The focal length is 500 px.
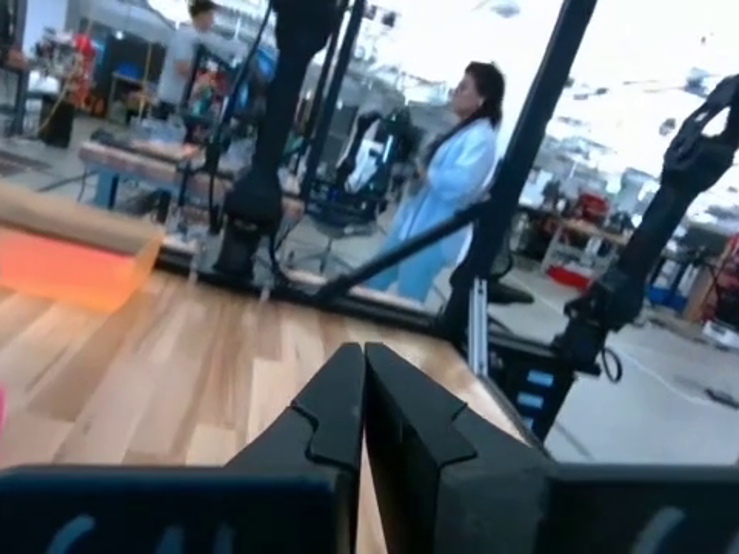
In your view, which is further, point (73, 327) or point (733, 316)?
point (733, 316)

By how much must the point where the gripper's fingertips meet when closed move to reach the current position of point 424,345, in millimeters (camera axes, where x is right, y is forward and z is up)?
(82, 670, -86)

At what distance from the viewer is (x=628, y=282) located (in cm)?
83.4

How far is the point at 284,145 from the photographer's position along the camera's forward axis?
2.311 feet

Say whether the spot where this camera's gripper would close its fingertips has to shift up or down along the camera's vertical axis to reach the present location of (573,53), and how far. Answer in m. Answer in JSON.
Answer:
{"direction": "up", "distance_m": 0.333}

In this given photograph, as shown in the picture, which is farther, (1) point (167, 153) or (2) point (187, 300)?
(1) point (167, 153)

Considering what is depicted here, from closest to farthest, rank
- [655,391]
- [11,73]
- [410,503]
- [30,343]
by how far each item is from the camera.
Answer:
1. [410,503]
2. [30,343]
3. [655,391]
4. [11,73]

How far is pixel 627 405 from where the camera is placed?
3.529m

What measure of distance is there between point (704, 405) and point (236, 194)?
4483mm

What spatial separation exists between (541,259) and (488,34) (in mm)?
2236

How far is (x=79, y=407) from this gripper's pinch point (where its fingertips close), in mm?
362

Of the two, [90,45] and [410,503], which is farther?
[90,45]

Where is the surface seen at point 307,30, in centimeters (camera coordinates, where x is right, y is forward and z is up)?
(-8.3, 64.9, 32.4)

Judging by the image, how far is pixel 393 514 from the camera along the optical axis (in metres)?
0.084

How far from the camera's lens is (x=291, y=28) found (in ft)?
2.122

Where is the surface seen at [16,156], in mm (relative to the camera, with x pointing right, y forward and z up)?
(-3193, 4215, 1095)

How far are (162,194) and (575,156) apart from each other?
13.224ft

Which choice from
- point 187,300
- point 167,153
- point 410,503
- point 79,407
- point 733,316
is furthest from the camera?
point 733,316

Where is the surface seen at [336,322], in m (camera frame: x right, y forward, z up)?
(-0.052, 0.753, -0.069)

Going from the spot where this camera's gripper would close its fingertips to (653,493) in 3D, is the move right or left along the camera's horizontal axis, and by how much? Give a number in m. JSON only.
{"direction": "right", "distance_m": 0.021}

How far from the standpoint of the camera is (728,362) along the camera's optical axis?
5363 mm

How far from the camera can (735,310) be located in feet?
17.129

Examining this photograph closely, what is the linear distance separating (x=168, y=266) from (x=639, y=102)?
16.312ft

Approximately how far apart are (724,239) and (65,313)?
5.913 metres

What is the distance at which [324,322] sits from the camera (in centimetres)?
73.6

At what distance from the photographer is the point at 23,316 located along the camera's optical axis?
18.61 inches

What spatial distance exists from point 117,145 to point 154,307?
1.473 metres
